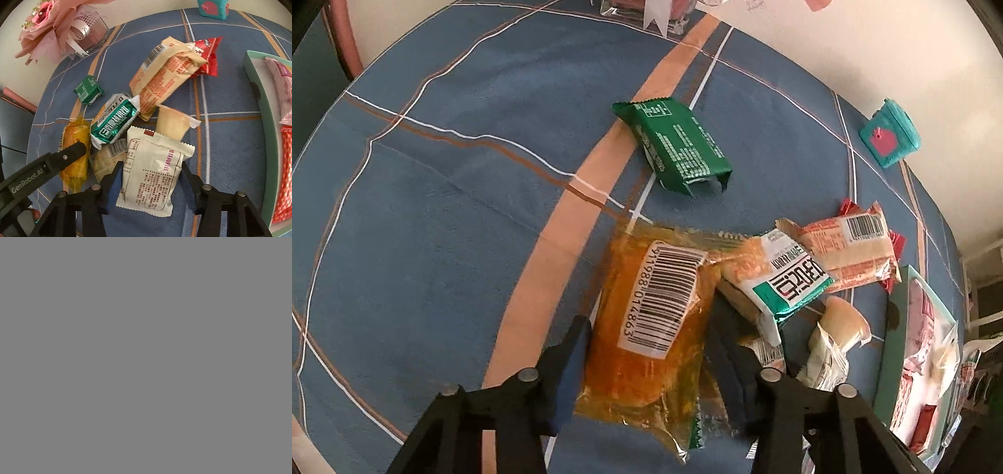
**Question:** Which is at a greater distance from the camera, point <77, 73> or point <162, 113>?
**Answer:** Point <77, 73>

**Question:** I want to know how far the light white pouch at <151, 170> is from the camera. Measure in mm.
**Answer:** 97 millimetres

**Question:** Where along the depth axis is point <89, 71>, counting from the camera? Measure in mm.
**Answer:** 261 millimetres

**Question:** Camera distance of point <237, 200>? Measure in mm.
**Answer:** 47 millimetres

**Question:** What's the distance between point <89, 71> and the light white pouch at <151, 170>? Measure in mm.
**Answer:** 271 millimetres

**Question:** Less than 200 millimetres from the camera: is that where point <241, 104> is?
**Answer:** Yes

